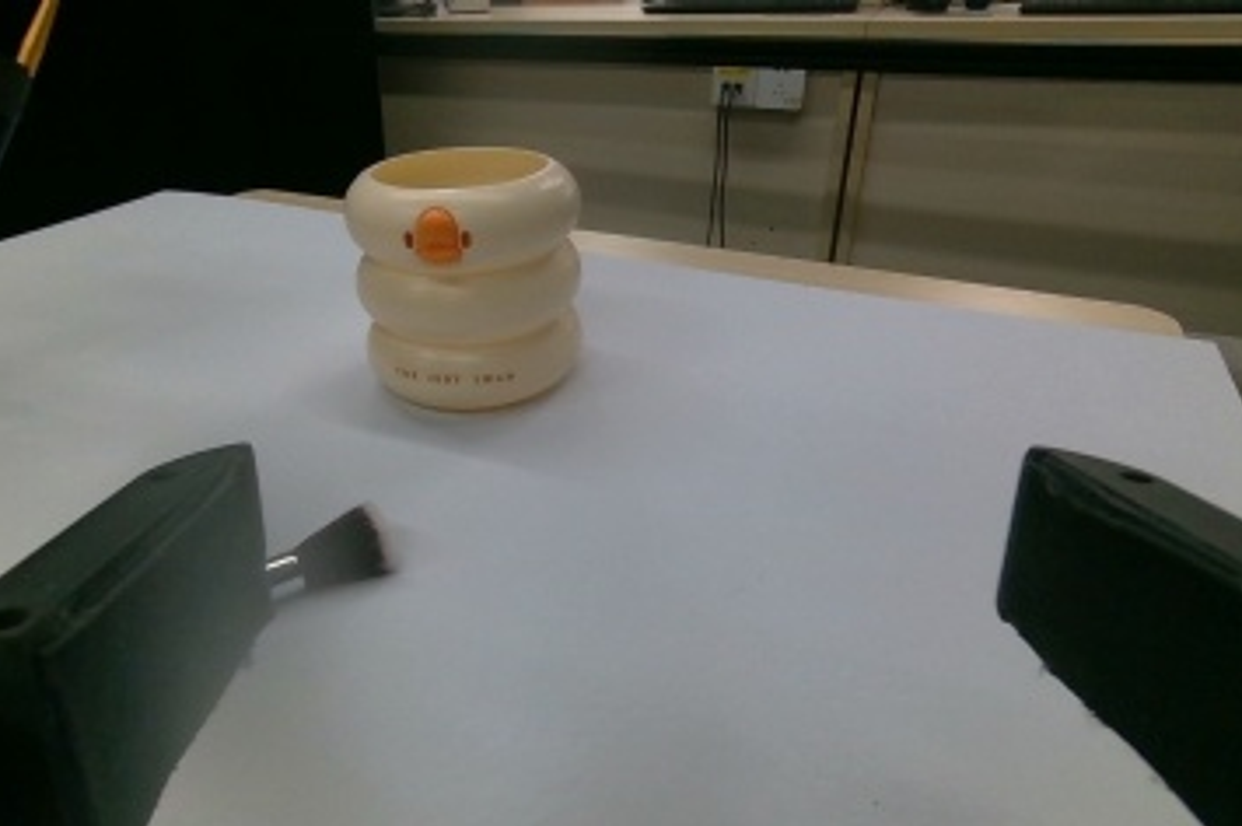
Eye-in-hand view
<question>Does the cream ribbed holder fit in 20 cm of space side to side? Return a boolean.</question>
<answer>true</answer>
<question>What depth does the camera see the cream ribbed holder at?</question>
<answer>Measured from the camera, the cream ribbed holder is 29 cm away.</answer>
